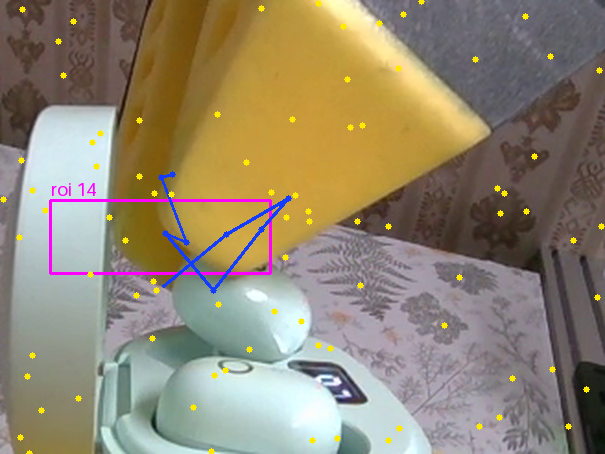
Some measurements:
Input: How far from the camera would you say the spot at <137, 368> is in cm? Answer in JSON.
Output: {"value_cm": 9.2}
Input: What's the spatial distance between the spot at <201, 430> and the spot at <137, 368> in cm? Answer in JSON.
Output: {"value_cm": 2.1}
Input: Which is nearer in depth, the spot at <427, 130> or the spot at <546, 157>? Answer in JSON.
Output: {"value": "spot at <427, 130>"}
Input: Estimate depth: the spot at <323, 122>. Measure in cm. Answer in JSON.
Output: {"value_cm": 8.6}
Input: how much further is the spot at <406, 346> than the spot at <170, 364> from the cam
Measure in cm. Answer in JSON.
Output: {"value_cm": 49.1}
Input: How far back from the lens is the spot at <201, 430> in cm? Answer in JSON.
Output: {"value_cm": 7.5}
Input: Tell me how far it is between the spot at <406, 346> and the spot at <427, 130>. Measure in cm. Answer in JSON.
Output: {"value_cm": 51.6}
